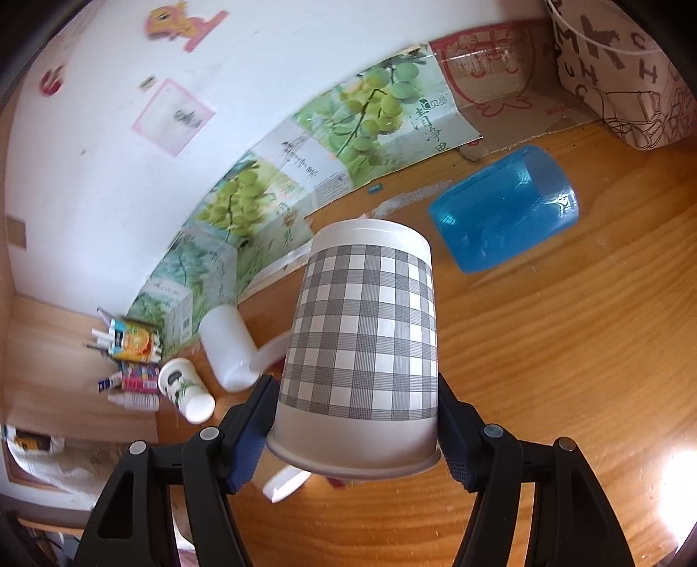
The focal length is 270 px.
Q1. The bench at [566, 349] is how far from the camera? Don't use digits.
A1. six inches

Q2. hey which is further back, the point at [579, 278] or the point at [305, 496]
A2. the point at [305, 496]

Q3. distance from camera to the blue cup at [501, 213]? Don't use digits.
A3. six inches

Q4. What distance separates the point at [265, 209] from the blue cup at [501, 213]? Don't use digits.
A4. twelve inches

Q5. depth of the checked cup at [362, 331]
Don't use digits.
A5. three inches

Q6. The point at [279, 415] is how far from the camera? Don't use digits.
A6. three inches

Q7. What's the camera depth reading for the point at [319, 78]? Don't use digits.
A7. seven inches

